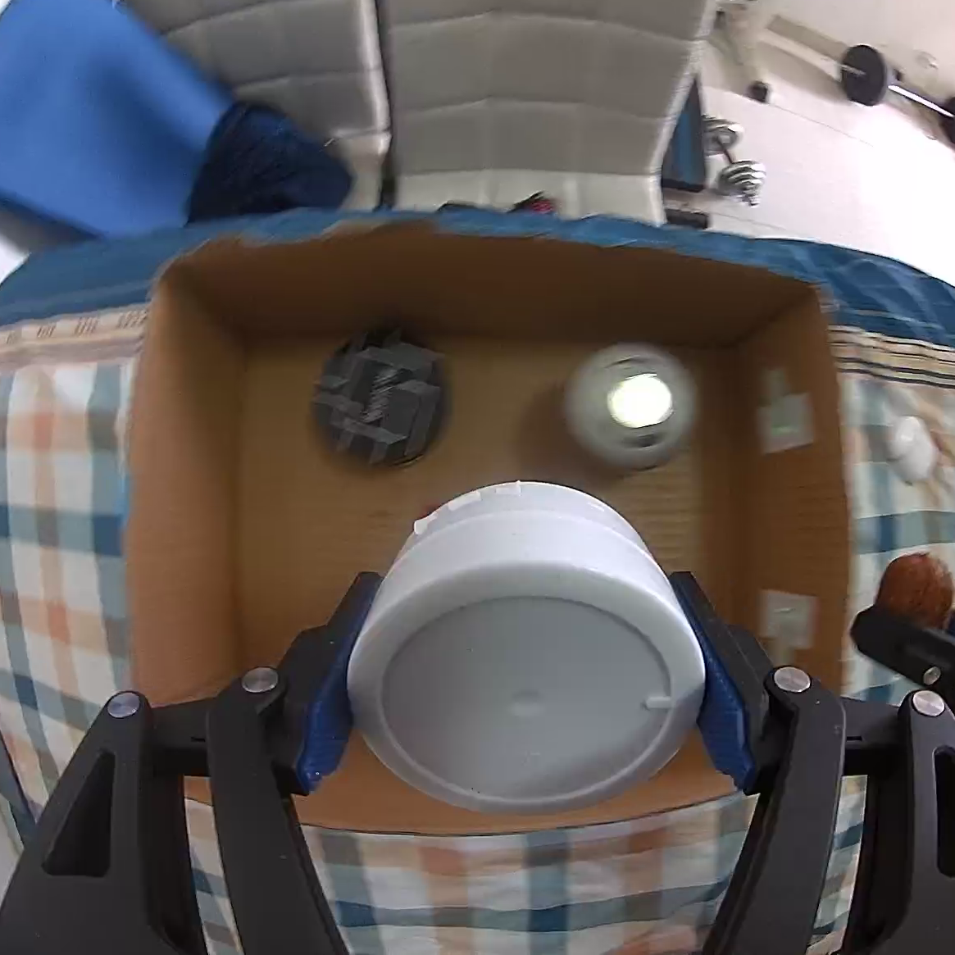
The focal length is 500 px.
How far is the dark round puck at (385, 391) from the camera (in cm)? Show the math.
Actual span: about 7.2 cm
Endpoints: (353, 459), (409, 341)
Apparent span = sqrt((409 - 353)^2 + (459 - 341)^2) = 131 px
Depth = focal length * actual span / apparent span = 500 * 7.2 / 131 = 27.5 cm
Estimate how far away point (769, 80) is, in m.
1.355
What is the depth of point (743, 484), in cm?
31.1
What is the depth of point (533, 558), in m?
0.078
